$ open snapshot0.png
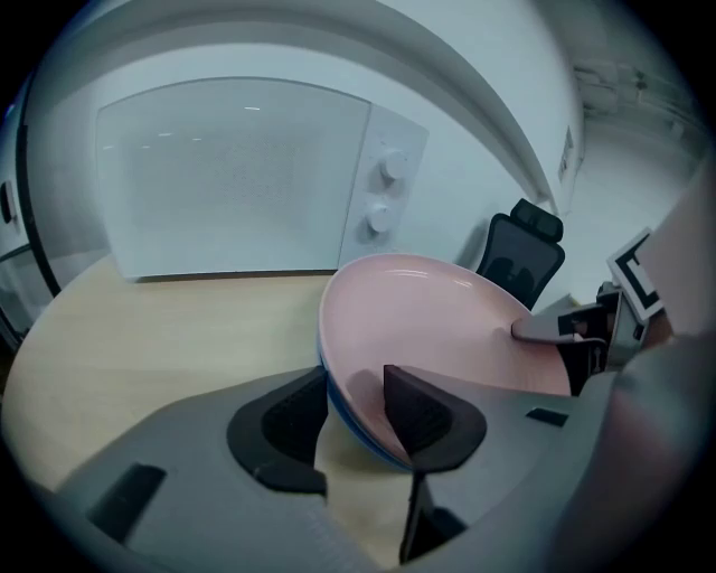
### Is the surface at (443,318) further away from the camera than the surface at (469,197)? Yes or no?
no

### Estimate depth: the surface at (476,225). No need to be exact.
37 inches

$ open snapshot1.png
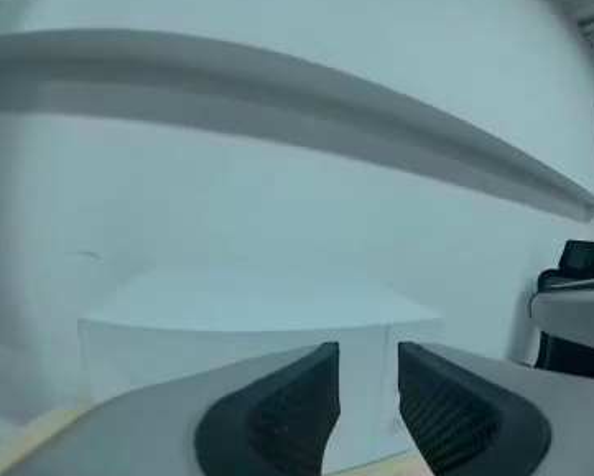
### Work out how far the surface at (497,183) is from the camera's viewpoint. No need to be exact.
32 inches

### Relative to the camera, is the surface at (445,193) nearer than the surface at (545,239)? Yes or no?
yes

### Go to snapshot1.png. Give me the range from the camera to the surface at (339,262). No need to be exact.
28 inches

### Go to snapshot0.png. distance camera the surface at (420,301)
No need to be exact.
7 inches

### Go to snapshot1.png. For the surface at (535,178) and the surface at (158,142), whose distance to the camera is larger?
the surface at (535,178)

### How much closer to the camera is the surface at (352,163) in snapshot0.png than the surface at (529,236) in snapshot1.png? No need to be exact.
27 inches

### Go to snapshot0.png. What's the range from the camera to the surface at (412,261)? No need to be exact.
8 inches

